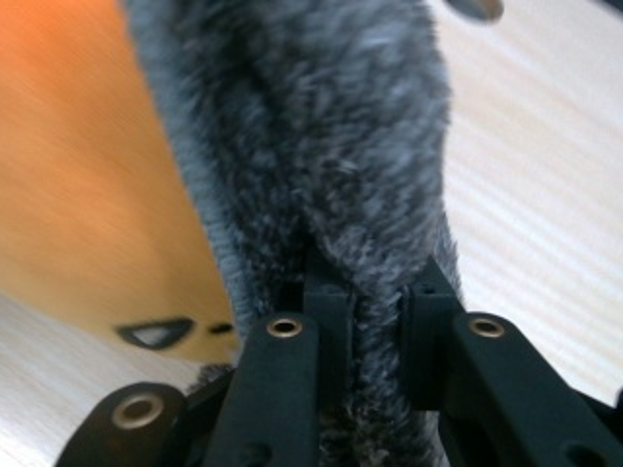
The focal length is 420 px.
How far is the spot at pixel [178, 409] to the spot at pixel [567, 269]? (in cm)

My estimate is 21.6 centimeters.

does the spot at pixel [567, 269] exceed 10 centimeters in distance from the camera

yes

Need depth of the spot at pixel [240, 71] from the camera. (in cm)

Roughly 7.3 centimeters from the viewpoint.

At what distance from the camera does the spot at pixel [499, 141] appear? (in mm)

240 millimeters from the camera.

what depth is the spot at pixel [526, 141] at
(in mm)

The spot at pixel [526, 141] sits about 245 millimeters away.

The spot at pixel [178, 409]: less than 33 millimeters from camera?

no

